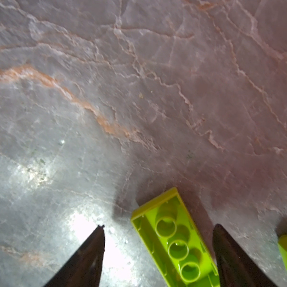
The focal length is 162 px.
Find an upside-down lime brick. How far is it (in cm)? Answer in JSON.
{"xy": [176, 248], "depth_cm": 10.3}
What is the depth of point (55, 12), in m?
0.094
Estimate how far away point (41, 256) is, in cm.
10.9
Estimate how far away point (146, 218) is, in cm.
10.0
